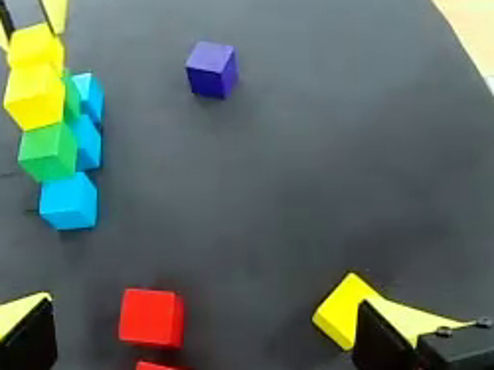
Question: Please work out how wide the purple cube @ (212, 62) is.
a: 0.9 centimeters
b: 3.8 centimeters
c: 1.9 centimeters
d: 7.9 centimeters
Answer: b

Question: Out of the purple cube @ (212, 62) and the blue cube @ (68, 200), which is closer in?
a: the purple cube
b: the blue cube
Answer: b

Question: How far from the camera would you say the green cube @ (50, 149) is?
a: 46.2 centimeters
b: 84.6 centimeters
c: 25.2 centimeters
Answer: c

